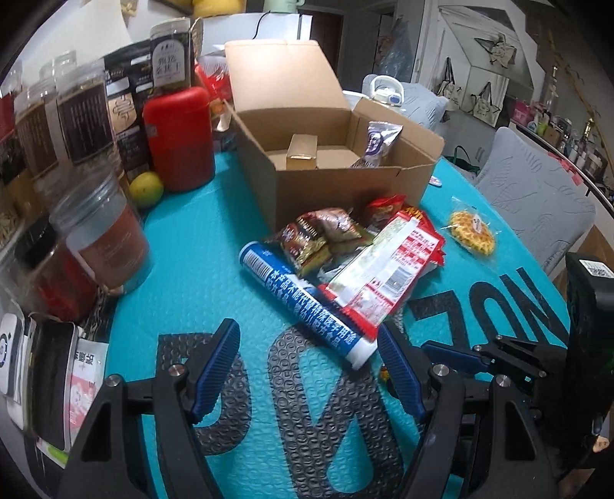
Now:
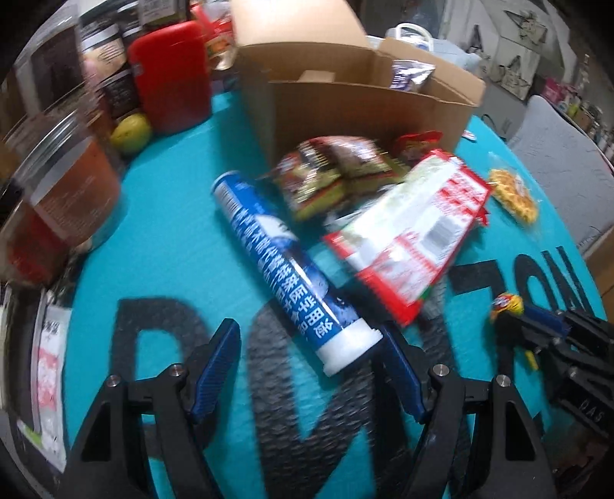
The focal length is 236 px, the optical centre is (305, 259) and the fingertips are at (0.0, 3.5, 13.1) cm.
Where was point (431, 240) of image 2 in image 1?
[390, 285]
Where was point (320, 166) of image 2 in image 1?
[312, 235]
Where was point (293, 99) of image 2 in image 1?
[289, 182]
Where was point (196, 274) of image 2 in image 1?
[225, 314]
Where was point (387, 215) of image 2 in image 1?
[360, 270]
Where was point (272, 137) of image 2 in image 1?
[274, 210]
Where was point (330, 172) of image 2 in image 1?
[319, 239]
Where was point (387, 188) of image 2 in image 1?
[361, 249]
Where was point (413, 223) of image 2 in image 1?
[378, 273]
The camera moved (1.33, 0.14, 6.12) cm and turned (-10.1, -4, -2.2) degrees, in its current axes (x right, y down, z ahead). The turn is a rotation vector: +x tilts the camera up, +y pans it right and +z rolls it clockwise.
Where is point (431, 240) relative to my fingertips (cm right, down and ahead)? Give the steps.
Same point in image 1: (390, 285)
Lens distortion: too large to triangulate
Depth by eye: about 11.1 cm
Right of the camera: about 6.6 cm
Down from the camera: about -1.0 cm
Offset = (right, down, depth) - fingertips = (6.6, -1.0, 11.1) - (0.0, 3.5, 13.1) = (6.6, -4.5, -2.0) cm
If I closed now, would that point be between the fingertips? no
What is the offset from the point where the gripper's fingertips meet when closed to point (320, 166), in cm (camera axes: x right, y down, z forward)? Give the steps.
Same point in image 1: (312, 235)
Lens distortion: too large to triangulate
Depth by eye: about 14.0 cm
Right of the camera: about 0.9 cm
Down from the camera: about -5.9 cm
Offset = (right, down, depth) - fingertips = (0.9, -5.9, 14.0) - (0.0, 3.5, 13.1) = (0.9, -9.4, 0.9) cm
If I closed now, would that point be between the fingertips? no
